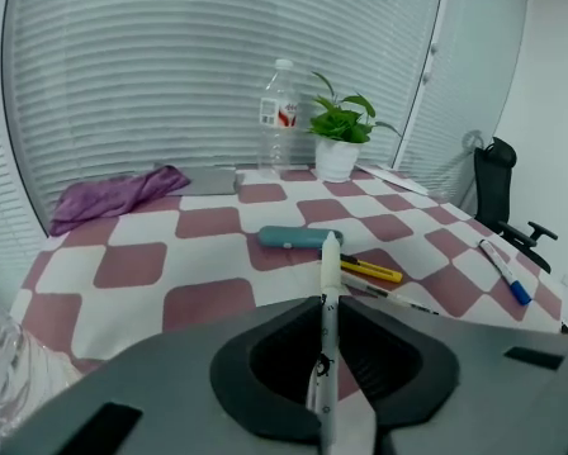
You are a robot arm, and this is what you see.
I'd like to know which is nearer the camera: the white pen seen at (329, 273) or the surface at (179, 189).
The white pen seen at (329, 273).
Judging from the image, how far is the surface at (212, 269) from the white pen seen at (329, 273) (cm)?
About 13.5 cm.
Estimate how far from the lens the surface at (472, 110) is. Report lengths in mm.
About 582 mm.
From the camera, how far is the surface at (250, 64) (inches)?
About 12.7 in.
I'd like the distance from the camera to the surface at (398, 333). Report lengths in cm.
About 6.1 cm.
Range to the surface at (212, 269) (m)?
About 0.208 m.
